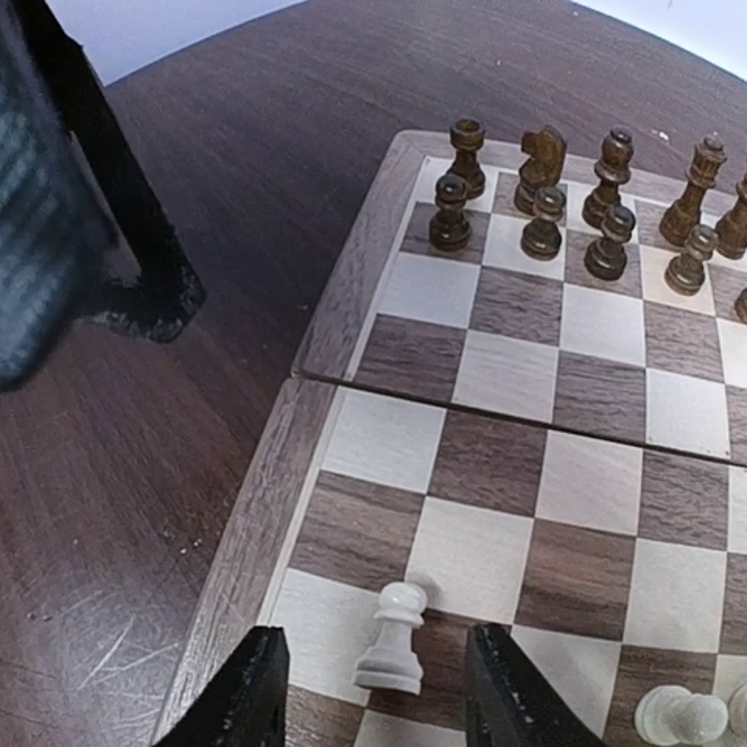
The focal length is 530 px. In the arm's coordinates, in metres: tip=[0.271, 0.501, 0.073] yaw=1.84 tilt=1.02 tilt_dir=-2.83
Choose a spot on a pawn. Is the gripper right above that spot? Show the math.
Pawn: at (388, 665)
Where the gripper would land: (383, 657)
Error right in the picture ≈ 0.001 m
Error up in the picture ≈ -0.002 m
Picture right, in the arm's axes = (cos(yaw), sin(yaw)) = (cos(1.84), sin(1.84)) = (-0.266, 0.964)
Picture up, in the arm's axes = (-sin(yaw), cos(yaw)) = (-0.964, -0.266)
Move = error right × picture right + error up × picture up = 0.001 × (-0.266, 0.964) + (-0.002) × (-0.964, -0.266) = (0.002, 0.001) m
Target = tip + move = (0.271, 0.501) + (0.002, 0.001) = (0.273, 0.502) m
Distance to move = √(0.002² + 0.001²) = 0.002 m
Lined up (within 0.02 m)? 0.002 < 0.02, so yes
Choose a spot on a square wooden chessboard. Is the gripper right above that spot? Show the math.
Square wooden chessboard: at (554, 447)
Where the gripper would land: (383, 657)
Error right in the picture ≈ 0.051 m
Error up in the picture ≈ 0.056 m
Picture right, in the arm's axes = (cos(yaw), sin(yaw)) = (cos(1.84), sin(1.84)) = (-0.266, 0.964)
Picture up, in the arm's axes = (-sin(yaw), cos(yaw)) = (-0.964, -0.266)
Move = error right × picture right + error up × picture up = 0.051 × (-0.266, 0.964) + 0.056 × (-0.964, -0.266) = (-0.068, 0.034) m
Target = tip + move = (0.271, 0.501) + (-0.068, 0.034) = (0.203, 0.535) m
Distance to move = √((-0.068)² + 0.034²) = 0.076 m
Lined up (within 0.02 m)? 0.076 ≥ 0.02, so no
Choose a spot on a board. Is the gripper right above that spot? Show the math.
Board: at (486, 327)
Where the gripper would land: (383, 657)
Error right in the picture ≈ 0.036 m
Error up in the picture ≈ 0.099 m
Picture right, in the arm's axes = (cos(yaw), sin(yaw)) = (cos(1.84), sin(1.84)) = (-0.266, 0.964)
Picture up, in the arm's axes = (-sin(yaw), cos(yaw)) = (-0.964, -0.266)
Move = error right × picture right + error up × picture up = 0.036 × (-0.266, 0.964) + 0.099 × (-0.964, -0.266) = (-0.105, 0.008) m
Target = tip + move = (0.271, 0.501) + (-0.105, 0.008) = (0.166, 0.509) m
Distance to move = √((-0.105)² + 0.008²) = 0.105 m
Lined up (within 0.02 m)? 0.105 ≥ 0.02, so no
